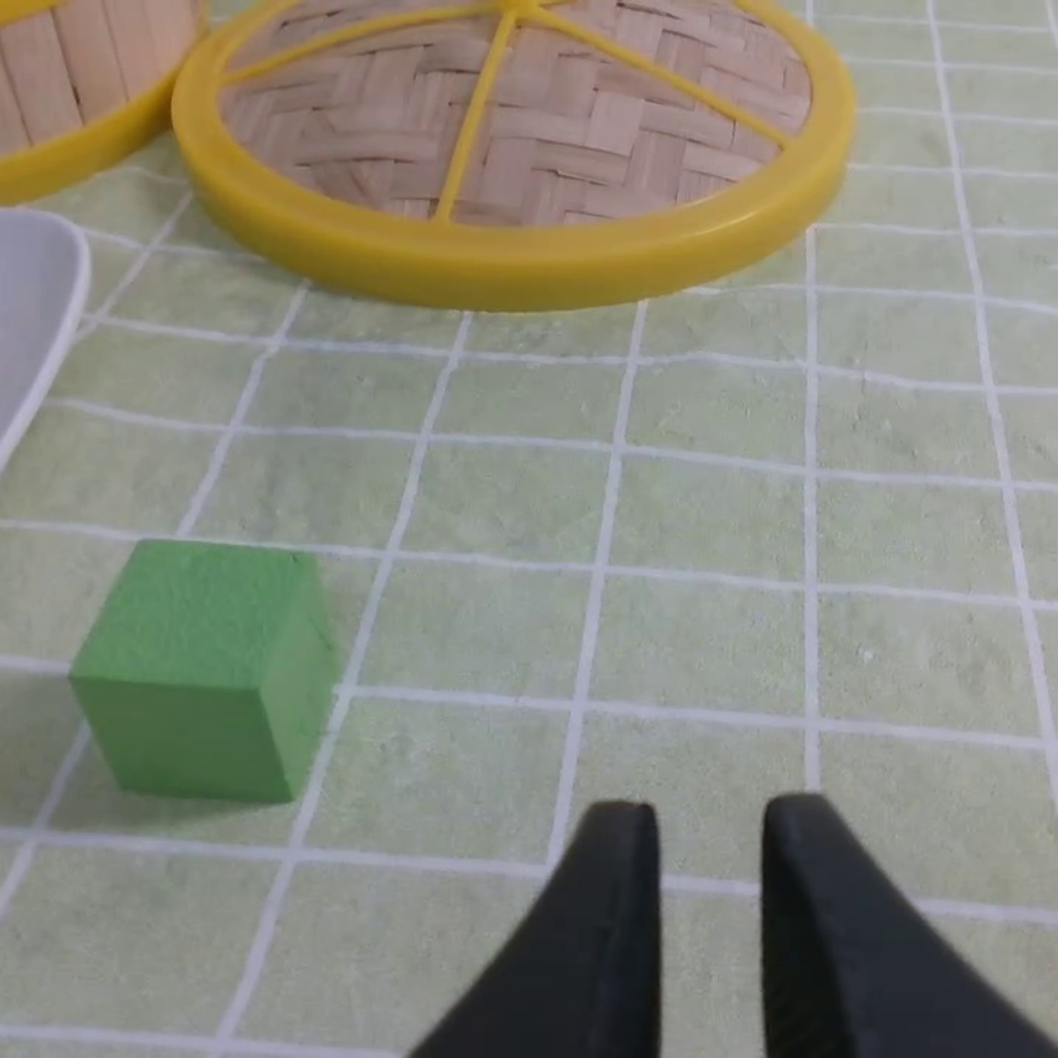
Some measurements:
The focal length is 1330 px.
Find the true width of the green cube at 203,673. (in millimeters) 48 millimeters
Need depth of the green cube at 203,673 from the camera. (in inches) 9.1 inches
